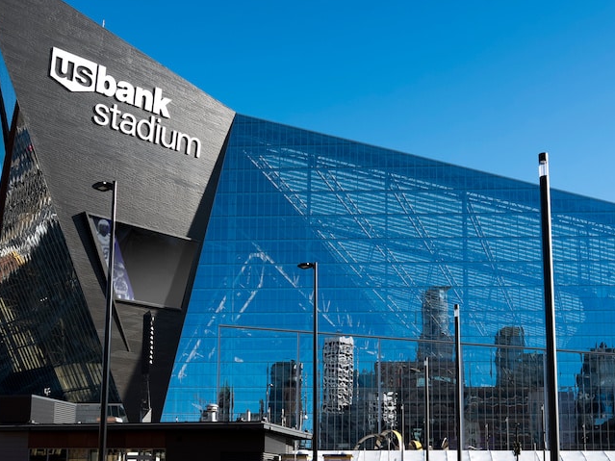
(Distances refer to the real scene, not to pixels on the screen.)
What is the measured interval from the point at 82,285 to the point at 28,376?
10538 mm

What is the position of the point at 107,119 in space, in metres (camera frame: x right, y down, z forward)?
(-15.93, -8.81, 74.00)

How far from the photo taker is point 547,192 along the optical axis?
2482cm

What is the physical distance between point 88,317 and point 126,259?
21.3 ft

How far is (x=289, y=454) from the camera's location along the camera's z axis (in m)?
60.1

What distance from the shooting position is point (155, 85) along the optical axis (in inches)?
3094

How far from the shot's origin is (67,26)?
7089 centimetres

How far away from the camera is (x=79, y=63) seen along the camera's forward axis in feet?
236

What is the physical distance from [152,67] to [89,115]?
839 cm

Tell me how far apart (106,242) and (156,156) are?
966 centimetres

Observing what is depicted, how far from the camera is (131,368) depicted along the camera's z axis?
7946 centimetres

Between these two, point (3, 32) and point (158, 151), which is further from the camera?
point (158, 151)

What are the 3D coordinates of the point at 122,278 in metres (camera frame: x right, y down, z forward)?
(-15.02, 3.91, 75.49)

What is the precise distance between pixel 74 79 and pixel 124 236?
43.1ft

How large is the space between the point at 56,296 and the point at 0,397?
63.8ft

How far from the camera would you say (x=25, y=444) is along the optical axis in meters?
52.9

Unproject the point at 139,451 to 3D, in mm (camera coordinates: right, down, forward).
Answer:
(-9252, 12162, 50960)

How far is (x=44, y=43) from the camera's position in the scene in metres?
69.3

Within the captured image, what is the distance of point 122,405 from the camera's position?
3074 inches
